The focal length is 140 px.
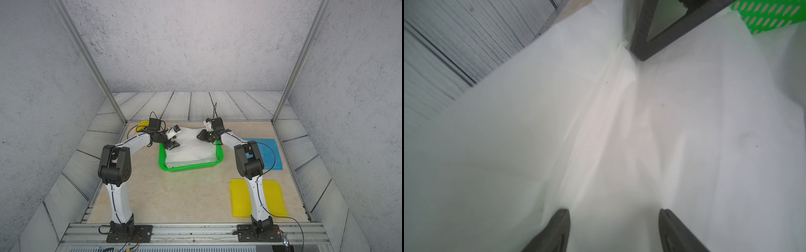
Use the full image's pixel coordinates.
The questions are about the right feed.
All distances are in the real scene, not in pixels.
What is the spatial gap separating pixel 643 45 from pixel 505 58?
0.849ft

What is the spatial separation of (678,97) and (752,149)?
63mm

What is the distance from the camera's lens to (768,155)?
0.100 m

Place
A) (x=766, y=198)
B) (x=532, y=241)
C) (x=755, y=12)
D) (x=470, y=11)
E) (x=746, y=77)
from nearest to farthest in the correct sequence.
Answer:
(x=532, y=241) → (x=766, y=198) → (x=746, y=77) → (x=755, y=12) → (x=470, y=11)

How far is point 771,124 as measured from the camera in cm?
10.8

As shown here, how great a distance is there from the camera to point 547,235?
6.7cm

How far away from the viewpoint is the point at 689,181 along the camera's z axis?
10.3 cm

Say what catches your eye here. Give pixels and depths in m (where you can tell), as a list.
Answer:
- raincoat (600, 130)
- basket (769, 15): 0.167 m

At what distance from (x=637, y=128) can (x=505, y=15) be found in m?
0.279

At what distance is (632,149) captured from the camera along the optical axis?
4.49 inches

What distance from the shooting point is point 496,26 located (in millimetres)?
222

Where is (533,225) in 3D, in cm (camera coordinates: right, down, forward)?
(-5.3, 5.9, 9.7)

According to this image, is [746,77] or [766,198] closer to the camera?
[766,198]

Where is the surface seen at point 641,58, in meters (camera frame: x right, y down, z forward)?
(0.024, -0.053, 0.106)

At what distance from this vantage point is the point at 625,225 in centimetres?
9.9

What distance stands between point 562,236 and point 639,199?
5.5 centimetres

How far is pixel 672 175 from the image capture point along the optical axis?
10.5 cm

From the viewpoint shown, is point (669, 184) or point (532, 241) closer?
point (532, 241)
